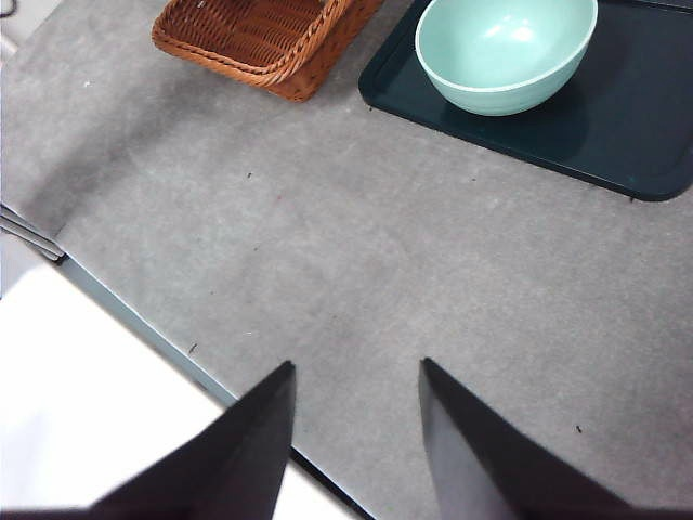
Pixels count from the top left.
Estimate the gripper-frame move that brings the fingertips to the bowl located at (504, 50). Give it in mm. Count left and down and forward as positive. (-117, -85, +315)
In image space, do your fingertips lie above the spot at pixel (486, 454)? yes
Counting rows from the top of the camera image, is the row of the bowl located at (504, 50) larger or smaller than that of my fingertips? smaller
